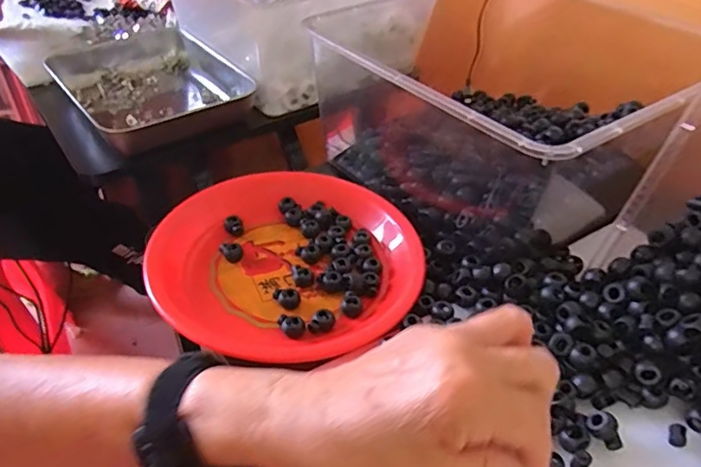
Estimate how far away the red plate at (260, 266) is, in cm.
46.6
